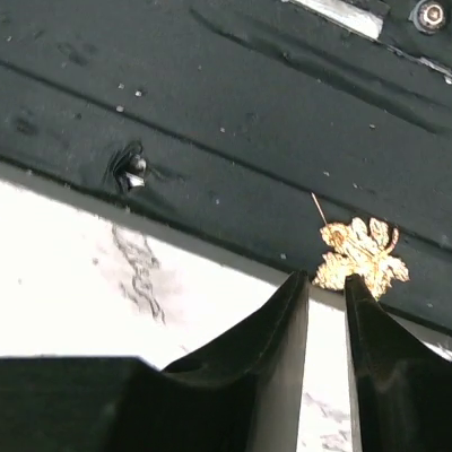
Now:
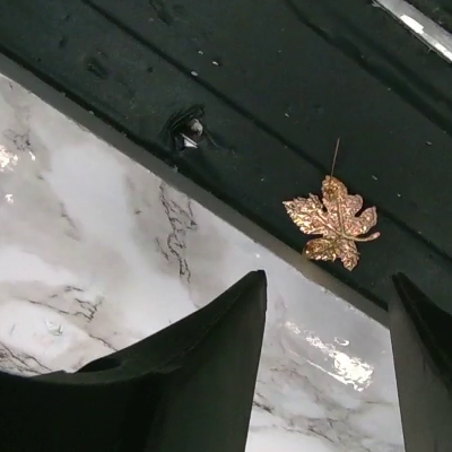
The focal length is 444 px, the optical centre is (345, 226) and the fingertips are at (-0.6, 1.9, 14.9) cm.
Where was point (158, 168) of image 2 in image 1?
[107, 213]
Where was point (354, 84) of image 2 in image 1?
[283, 83]
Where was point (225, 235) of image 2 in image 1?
[190, 266]
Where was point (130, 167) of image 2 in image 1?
[77, 218]
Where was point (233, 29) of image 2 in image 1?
[148, 56]
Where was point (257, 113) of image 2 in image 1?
[193, 135]
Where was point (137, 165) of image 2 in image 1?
[84, 214]
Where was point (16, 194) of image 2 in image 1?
out of view
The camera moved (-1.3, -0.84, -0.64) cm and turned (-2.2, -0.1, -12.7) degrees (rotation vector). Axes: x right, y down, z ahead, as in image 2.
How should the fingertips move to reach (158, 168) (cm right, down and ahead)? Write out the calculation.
Match in image 1: (107, 213)
Lens distortion: small
With the camera's turn undone = (107, 213) rotated by (2.2, 0.1, 12.7) degrees = (118, 144)
Shift in x = 118 - 158 = -40 px
Pixels from centre = 118 - 345 = -227 px
Depth = (focal length * move right - pixels from centre * move ahead) / shift = (444 * (-1.3) - (-227) * (-0.64)) / (-40) = (-577.2 - 145.28) / (-40) = -722.48 / (-40) = 18.1 cm
Right of the camera = (x - centre x) * depth / focal length = (158 - 345) * 18.1 / 444 = -7.6 cm
Down from the camera = (y - centre y) * depth / focal length = (168 - 226) * 18.1 / 444 = -2.4 cm
From the fingertips = (right, down, depth) - fingertips = (-7.6, -2.4, 18.1) - (-0.6, 1.9, 14.9) = (-7.0, -4.3, 3.2) cm
Between the fingers? no
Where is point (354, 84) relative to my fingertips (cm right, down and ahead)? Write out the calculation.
Match in image 1: (283, 83)
Lens distortion: small
With the camera's turn undone = (283, 83) rotated by (2.2, 0.1, 12.7) degrees = (318, 54)
Shift in x = 318 - 354 = -36 px
Pixels from centre = 318 - 345 = -27 px
Depth = (focal length * move right - pixels from centre * move ahead) / shift = (444 * (-1.3) - (-27) * (-0.64)) / (-36) = (-577.2 - 17.28) / (-36) = -594.48 / (-36) = 16.5 cm
Right of the camera = (x - centre x) * depth / focal length = (354 - 345) * 16.5 / 444 = 0.3 cm
Down from the camera = (y - centre y) * depth / focal length = (84 - 226) * 16.5 / 444 = -5.3 cm
From the fingertips = (right, down, depth) - fingertips = (0.3, -5.3, 16.5) - (-0.6, 1.9, 14.9) = (0.9, -7.2, 1.6) cm
Between the fingers? no
